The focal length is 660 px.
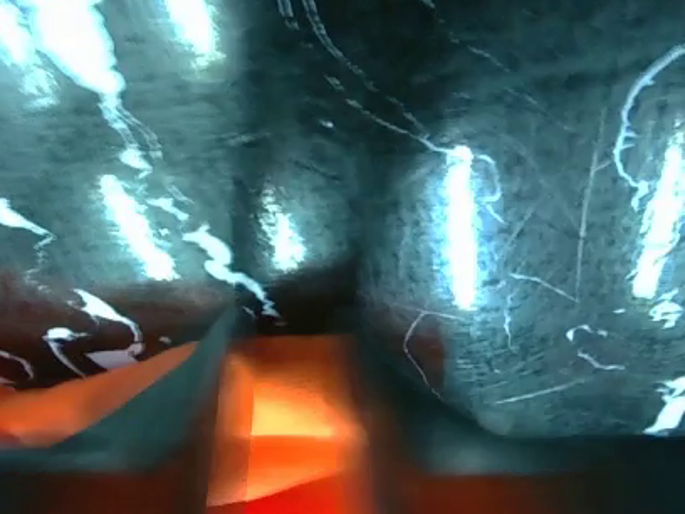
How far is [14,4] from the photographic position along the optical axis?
8.9 centimetres

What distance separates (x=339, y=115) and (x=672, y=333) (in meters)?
0.093

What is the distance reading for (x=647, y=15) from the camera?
0.087 meters

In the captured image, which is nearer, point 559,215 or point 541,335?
point 559,215

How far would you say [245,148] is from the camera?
11.0cm

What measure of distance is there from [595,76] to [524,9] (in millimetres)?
16

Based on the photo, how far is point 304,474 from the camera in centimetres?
16.4

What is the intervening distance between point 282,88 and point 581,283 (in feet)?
0.242

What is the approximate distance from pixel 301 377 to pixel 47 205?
6.6 cm

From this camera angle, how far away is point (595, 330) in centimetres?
14.8

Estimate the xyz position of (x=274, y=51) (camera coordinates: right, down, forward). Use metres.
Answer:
(-0.010, -0.030, 0.094)

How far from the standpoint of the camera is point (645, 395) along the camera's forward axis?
171mm

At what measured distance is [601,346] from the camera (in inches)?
6.05

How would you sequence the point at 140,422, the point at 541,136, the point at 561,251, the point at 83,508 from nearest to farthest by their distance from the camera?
the point at 83,508, the point at 140,422, the point at 541,136, the point at 561,251

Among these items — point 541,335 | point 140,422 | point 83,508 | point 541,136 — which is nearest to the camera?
point 83,508

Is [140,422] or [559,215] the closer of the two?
[140,422]

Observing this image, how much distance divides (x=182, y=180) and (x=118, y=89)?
2.1 centimetres

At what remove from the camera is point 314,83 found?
9.8 centimetres

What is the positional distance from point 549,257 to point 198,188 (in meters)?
0.068

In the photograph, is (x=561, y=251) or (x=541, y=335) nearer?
(x=561, y=251)

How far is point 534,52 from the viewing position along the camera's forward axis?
3.64 inches

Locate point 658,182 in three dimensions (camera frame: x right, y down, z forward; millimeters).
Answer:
(52, -12, 111)

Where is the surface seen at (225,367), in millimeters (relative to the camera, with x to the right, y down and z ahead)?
(-26, 24, 145)
